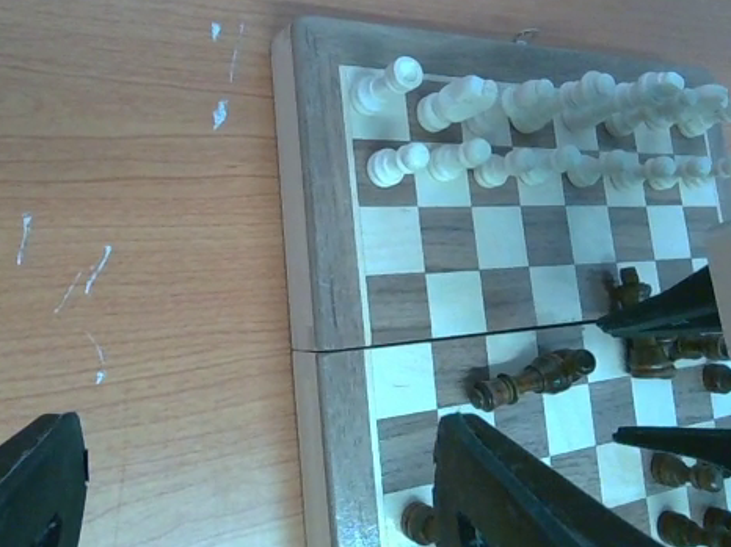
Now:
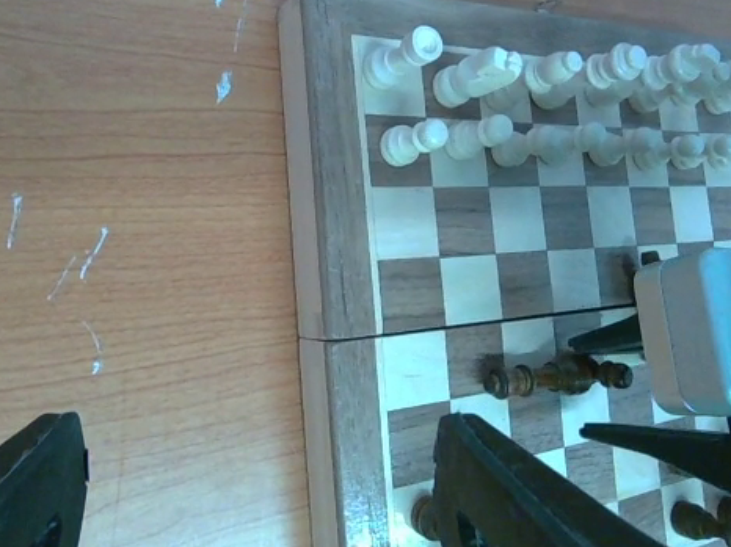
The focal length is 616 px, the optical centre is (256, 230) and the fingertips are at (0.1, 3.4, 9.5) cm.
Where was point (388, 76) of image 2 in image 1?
[373, 102]
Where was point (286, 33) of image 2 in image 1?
[278, 64]
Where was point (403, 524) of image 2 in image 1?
[394, 529]
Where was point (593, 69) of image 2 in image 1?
[566, 96]
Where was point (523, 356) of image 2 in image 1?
[506, 365]
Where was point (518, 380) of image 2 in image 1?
[501, 391]
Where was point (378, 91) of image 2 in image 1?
[364, 117]
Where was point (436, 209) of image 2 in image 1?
[421, 227]
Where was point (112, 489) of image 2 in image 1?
[114, 494]
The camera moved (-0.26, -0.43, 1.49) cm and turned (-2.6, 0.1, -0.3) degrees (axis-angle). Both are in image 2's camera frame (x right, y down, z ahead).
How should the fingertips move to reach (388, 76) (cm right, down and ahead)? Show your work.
In image 1: (373, 102)
Lens distortion: small
Without the rotation = (373, 102) rotated by (2.6, -0.1, 0.3) degrees = (374, 73)
Shift in x = 374 - 388 = -14 px
Pixels from centre = 374 - 256 = 118 px
Depth = (focal length × move right - pixels from centre × move ahead) / shift = (616 × (-0.26) - 118 × 1.49) / (-14) = (-160.16 - 175.82) / (-14) = -335.98 / (-14) = 24.0 cm
Right of the camera = (x - centre x) × depth / focal length = (388 - 256) × 24.0 / 616 = 5.1 cm
Down from the camera = (y - centre y) × depth / focal length = (76 - 230) × 24.0 / 616 = -6.0 cm
From the fingertips = (right, down, depth) - fingertips = (5.1, -6.0, 24.0) - (0.1, 3.4, 9.5) = (5.0, -9.4, 14.5) cm
Between the fingers? no
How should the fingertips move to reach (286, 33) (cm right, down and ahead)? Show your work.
In image 1: (278, 64)
Lens distortion: small
Without the rotation = (278, 64) rotated by (2.6, -0.1, 0.3) degrees = (278, 34)
Shift in x = 278 - 286 = -8 px, too small to triangulate
Depth by eye ≈ 25.6 cm
Right of the camera = (x - centre x) × depth / focal length = (286 - 256) × 25.6 / 616 = 1.2 cm
Down from the camera = (y - centre y) × depth / focal length = (33 - 230) × 25.6 / 616 = -8.2 cm
From the fingertips = (right, down, depth) - fingertips = (1.2, -8.2, 25.6) - (0.1, 3.4, 9.5) = (1.1, -11.6, 16.1) cm
Between the fingers? no
